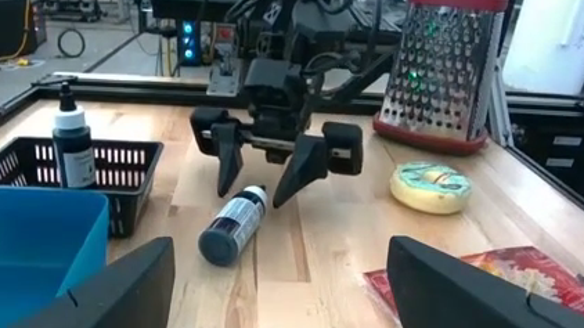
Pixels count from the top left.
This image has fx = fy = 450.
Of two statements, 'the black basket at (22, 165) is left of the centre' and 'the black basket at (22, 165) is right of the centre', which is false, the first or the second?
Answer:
the second
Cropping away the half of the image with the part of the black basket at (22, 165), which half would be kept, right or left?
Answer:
right
